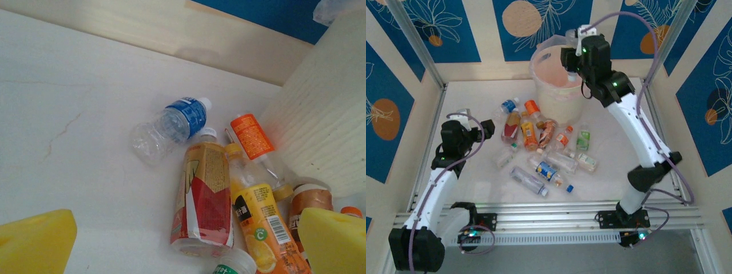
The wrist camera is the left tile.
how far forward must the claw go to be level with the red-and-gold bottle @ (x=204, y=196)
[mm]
141 millimetres

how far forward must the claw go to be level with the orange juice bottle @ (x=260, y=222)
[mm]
141 millimetres

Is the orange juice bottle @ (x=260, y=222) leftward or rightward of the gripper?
right

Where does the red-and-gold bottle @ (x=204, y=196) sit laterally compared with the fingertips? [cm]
right 2.2 centimetres

